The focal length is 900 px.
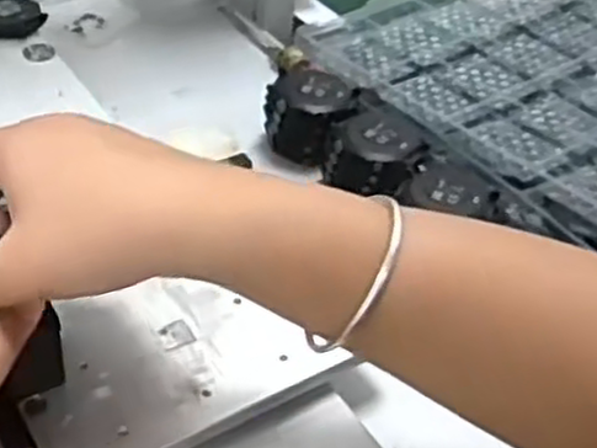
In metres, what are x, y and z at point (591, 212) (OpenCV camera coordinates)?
(0.175, -0.007, 0.542)

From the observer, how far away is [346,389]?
0.43 metres

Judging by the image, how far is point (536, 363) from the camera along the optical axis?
1.053ft

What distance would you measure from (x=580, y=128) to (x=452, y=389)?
34.5 centimetres

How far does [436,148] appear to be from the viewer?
0.61m

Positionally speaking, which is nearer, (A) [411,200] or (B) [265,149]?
(A) [411,200]

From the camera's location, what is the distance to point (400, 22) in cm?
72.6

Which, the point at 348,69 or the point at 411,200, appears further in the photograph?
the point at 348,69

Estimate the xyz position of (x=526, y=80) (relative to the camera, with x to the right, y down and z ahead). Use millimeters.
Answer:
(170, -108, 677)

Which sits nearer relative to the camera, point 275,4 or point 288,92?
point 288,92

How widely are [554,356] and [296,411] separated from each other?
14.0 cm

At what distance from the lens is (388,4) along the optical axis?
73.3 cm

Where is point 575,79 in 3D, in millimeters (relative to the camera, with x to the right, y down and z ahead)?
(208, -109, 679)

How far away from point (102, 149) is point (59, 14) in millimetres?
390

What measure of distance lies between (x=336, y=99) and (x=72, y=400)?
0.27 meters

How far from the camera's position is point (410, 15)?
0.74 m

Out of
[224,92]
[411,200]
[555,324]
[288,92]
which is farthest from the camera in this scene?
[224,92]

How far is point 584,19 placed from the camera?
2.518 ft

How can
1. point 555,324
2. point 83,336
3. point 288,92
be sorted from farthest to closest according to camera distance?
1. point 288,92
2. point 83,336
3. point 555,324

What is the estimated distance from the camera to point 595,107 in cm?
65.0

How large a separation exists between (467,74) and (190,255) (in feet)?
1.33

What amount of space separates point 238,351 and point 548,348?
0.489 feet

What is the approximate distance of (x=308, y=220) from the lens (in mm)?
319
